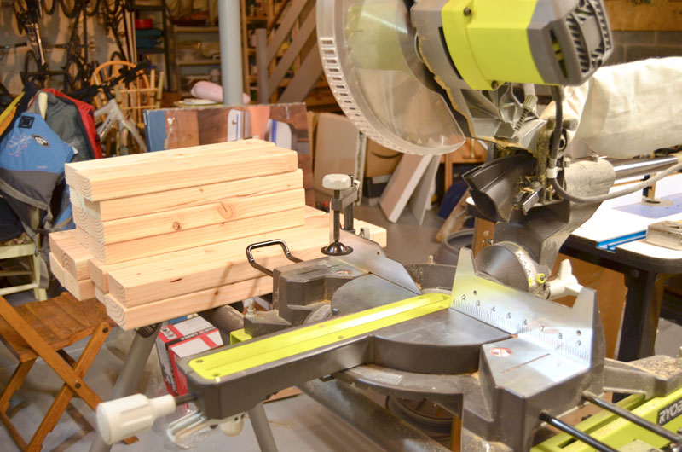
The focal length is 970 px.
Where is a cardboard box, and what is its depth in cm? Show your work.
Position in the image: (182, 348)
Edges: (164, 381), (202, 318)
Apparent span = sqrt((202 - 164)^2 + (381 - 318)^2) = 74 px
True span ≈ 20.1 cm
Depth = focal length * true span / apparent span = 970 * 20.1 / 74 = 263.5 cm
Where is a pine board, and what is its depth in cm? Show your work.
Position in the image: (220, 265)
Edges: (110, 291), (384, 229)
Apparent span = sqrt((384 - 110)^2 + (291 - 229)^2) = 281 px
True span ≈ 49.8 cm
Depth = focal length * true span / apparent span = 970 * 49.8 / 281 = 171.9 cm
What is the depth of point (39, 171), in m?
3.168
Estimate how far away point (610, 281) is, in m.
2.705
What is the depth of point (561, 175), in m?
1.470
